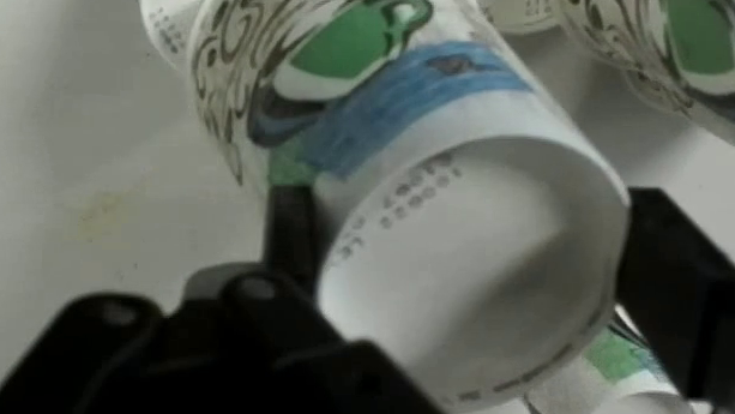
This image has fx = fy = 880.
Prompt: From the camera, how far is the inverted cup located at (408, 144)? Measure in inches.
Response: The inverted cup located at (408, 144) sits about 6.0in away.

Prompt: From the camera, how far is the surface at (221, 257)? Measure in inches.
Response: The surface at (221, 257) sits about 17.1in away.

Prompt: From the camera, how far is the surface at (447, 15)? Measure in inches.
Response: The surface at (447, 15) sits about 7.3in away.

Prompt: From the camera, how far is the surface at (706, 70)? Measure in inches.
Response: The surface at (706, 70) sits about 8.3in away.

